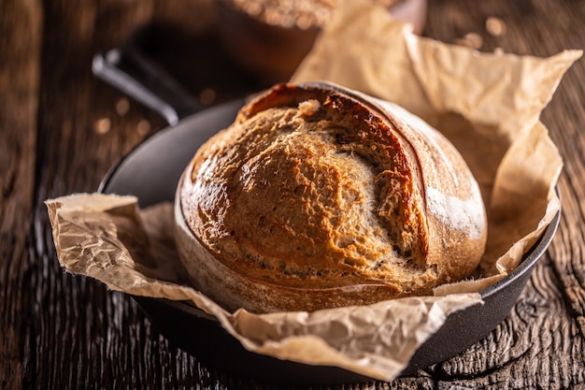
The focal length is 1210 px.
How much is the width of the loaf of bread? In centimetres, please.
Answer:
~19.0 cm.
I'm wondering whether the black skillet handle is less wide than 2 cm.
Answer:
No.
nearer the camera? the cast iron skillet or the black skillet handle
Answer:
The cast iron skillet.
Distance, the loaf of bread at pixel (x=326, y=206) to the black skillet handle at pixel (x=145, y=83)? In centimetres, please.
Answer:
~34.6 cm.
